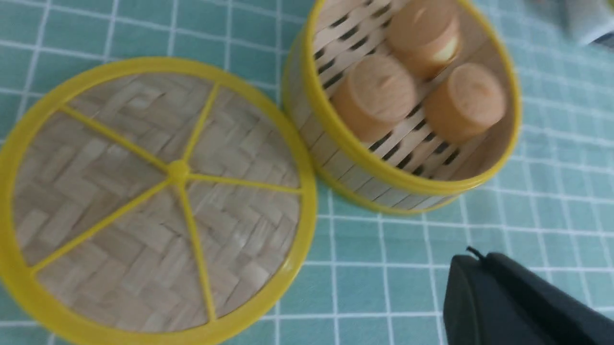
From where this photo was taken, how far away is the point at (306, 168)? About 36.2 centimeters from the camera.
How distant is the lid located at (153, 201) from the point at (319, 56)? The distance is about 19.9 centimeters.
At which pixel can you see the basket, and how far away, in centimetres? (335, 163), 34.6 centimeters
